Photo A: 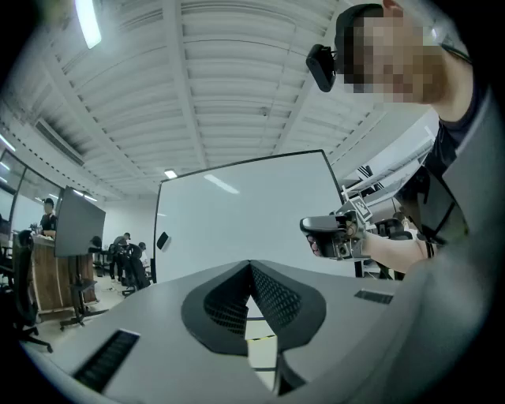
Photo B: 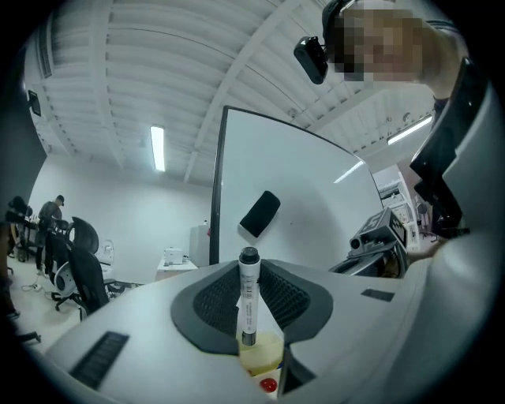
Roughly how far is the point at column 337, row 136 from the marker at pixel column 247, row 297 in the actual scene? 113.3 inches
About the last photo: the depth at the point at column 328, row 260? 12.3 inches
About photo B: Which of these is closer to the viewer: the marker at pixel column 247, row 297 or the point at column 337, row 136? the marker at pixel column 247, row 297
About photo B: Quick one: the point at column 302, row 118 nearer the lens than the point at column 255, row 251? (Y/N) N
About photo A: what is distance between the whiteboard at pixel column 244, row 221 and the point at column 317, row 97 79.5 inches
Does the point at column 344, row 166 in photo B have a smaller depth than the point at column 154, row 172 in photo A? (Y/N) Y
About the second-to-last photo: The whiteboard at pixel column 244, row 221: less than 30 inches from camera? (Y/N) Y
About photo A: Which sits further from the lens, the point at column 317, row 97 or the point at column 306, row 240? the point at column 317, row 97
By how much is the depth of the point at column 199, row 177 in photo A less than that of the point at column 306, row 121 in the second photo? 37.3 inches
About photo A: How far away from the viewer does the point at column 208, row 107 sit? 53.8 inches
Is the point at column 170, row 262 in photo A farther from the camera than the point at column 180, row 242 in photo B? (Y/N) N
